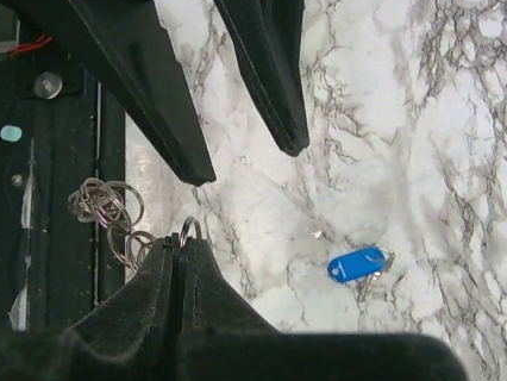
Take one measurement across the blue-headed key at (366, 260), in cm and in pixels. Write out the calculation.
Physical size: about 5.1 cm
Edges: (330, 273), (386, 254)
Apparent size = sqrt((386 - 330)^2 + (273 - 254)^2) = 59 px
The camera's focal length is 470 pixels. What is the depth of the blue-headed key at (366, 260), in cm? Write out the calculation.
Depth = focal length * physical size / apparent size = 470 * 5.1 / 59 = 40.6 cm
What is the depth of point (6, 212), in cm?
45.2
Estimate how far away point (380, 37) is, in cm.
45.4
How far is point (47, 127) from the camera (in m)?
0.470
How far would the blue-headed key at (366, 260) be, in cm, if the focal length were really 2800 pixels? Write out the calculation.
Depth = focal length * physical size / apparent size = 2800 * 5.1 / 59 = 242.0 cm
